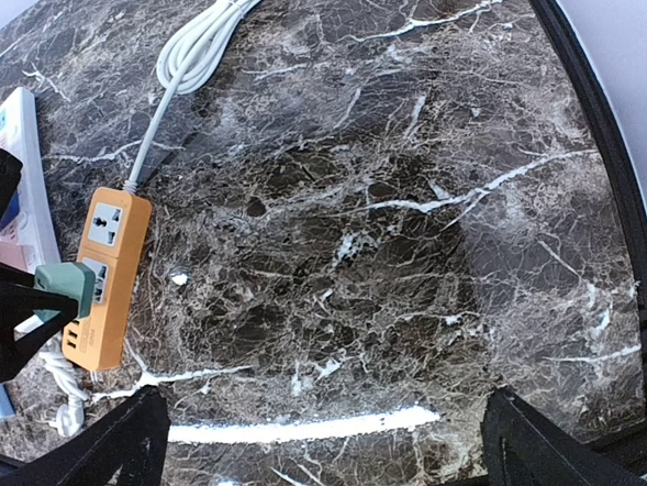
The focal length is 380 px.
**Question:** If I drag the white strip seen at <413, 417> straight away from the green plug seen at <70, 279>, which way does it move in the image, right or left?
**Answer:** right

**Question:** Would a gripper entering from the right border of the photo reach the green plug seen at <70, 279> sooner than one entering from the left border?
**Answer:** no

